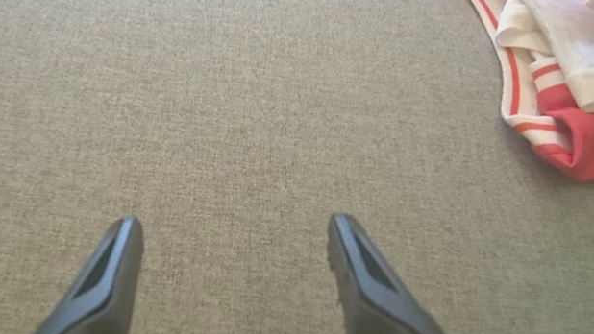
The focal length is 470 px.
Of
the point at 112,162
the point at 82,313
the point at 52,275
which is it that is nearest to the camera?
the point at 82,313

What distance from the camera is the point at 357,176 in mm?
183

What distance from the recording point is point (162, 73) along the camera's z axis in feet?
0.61

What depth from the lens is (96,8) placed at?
20.0cm

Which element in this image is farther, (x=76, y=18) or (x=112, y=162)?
(x=76, y=18)

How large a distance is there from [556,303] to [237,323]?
11.5 cm

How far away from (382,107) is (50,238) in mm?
139

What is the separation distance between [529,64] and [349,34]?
3.46 inches

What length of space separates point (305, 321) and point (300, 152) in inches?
2.46

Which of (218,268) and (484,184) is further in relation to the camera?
(484,184)

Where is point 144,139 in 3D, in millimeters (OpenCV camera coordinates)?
(-56, -10, 169)

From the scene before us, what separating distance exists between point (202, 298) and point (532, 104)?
0.17 meters

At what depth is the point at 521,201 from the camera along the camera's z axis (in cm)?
19.7

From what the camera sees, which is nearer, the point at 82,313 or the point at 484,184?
the point at 82,313

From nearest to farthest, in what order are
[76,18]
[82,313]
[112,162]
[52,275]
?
[82,313], [52,275], [112,162], [76,18]

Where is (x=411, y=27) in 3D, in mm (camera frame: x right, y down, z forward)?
(56, -70, 242)

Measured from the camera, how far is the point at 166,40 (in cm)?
19.8

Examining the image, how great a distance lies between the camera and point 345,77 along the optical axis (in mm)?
210

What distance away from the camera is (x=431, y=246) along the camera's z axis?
0.18m

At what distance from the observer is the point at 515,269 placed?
0.18 metres

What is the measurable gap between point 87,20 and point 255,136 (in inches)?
3.66

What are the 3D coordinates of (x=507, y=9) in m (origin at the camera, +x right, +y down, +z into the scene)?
(0.108, -0.082, 0.255)

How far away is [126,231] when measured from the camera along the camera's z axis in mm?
90
